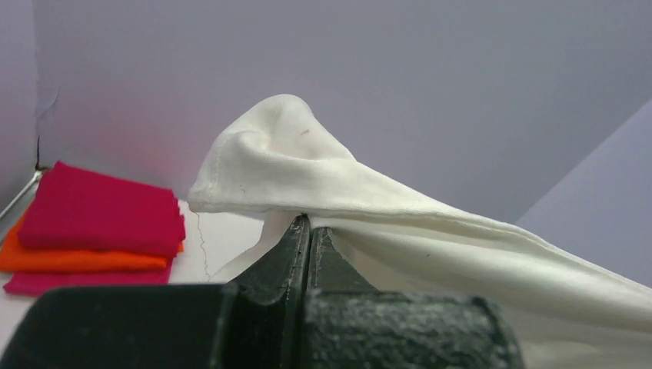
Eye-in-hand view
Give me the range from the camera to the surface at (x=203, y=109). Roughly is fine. 0.66 m
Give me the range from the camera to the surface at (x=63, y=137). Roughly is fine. 0.65 m
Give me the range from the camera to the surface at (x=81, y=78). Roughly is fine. 0.59 m
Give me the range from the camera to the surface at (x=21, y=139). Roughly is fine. 0.58 m
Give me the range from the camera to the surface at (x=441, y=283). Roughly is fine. 0.14 m
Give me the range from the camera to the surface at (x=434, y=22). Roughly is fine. 0.60 m
